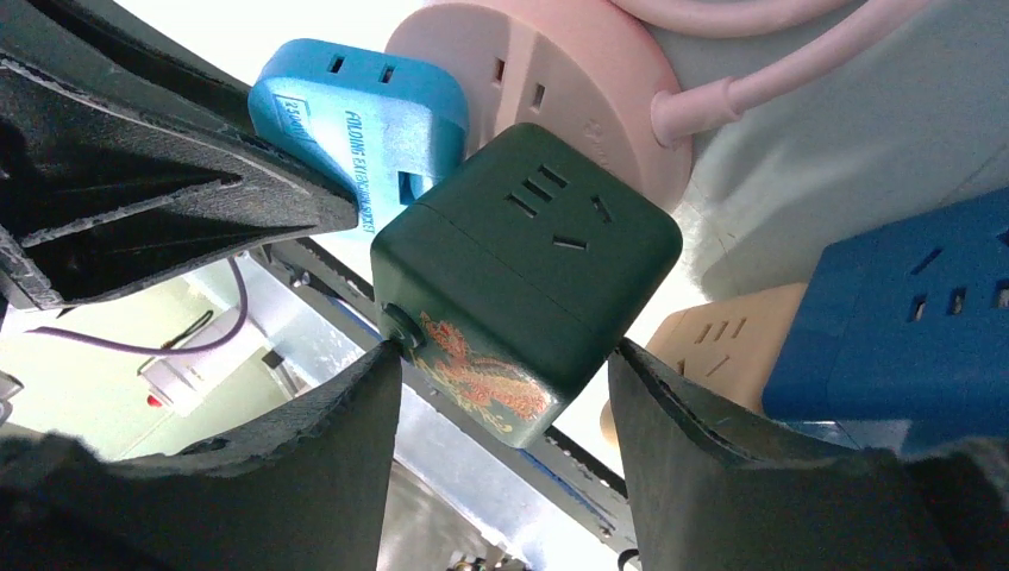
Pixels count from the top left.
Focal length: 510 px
Sweeping your gaze up the frame from its lower edge, which would you notice first, the dark green box-shaped adapter or the plug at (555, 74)?
=> The dark green box-shaped adapter
Which way, left or right in the image, would the plug be shoved if the blue folding extension socket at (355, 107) were pushed straight into it?
=> Right
Between the claim that the dark green box-shaped adapter is further left than the blue folding extension socket and the claim that the blue folding extension socket is further left than the dark green box-shaped adapter, which is correct, the first claim or the second claim?
=> The second claim
